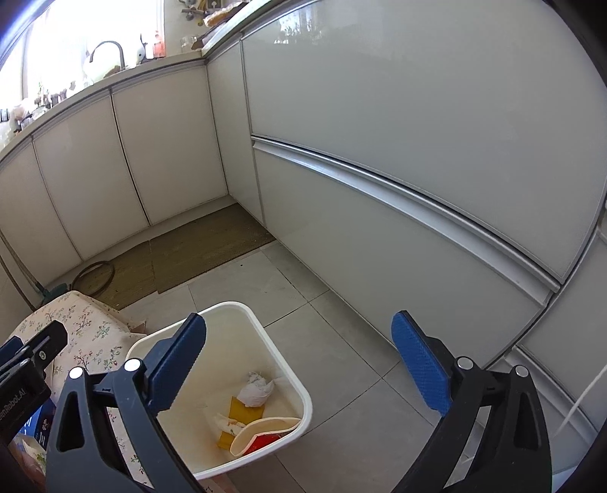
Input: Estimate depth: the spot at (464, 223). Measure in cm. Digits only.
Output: 21.6
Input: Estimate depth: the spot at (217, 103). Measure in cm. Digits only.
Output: 71.4
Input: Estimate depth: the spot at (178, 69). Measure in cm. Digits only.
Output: 61.0
